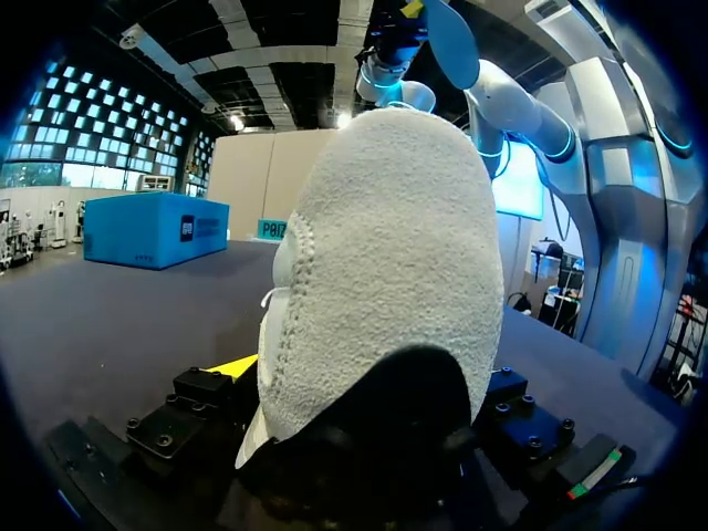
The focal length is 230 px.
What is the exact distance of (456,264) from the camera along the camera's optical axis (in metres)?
0.05

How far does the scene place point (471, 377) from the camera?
0.05 meters

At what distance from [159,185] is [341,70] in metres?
4.19

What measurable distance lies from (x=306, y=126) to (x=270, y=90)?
6.277 feet

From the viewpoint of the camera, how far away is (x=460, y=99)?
13.141 feet

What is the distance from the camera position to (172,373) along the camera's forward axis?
0.347 feet

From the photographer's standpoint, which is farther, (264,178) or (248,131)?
(248,131)

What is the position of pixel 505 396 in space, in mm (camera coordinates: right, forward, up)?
(55, 62, -45)

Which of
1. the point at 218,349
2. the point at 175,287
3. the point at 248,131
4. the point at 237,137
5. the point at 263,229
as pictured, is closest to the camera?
the point at 218,349

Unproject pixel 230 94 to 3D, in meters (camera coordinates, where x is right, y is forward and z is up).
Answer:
(-3.372, 4.447, 4.902)

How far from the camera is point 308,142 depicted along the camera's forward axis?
2.16m

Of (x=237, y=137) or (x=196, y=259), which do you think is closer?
(x=196, y=259)

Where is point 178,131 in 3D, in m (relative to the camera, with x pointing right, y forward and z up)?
(-5.271, 4.660, 4.255)

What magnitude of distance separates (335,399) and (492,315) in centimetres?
4.3

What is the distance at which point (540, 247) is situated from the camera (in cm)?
216.4

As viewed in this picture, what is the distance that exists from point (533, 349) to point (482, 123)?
455 mm

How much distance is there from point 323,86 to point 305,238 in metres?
6.54

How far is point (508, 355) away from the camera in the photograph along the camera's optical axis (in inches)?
7.15

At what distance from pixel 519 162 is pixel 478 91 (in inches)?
64.80

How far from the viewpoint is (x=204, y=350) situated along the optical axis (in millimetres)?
143

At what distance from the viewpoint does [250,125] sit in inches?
230.63

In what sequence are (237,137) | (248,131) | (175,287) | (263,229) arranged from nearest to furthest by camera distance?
(175,287) → (263,229) → (237,137) → (248,131)

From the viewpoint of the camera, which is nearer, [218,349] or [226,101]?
[218,349]
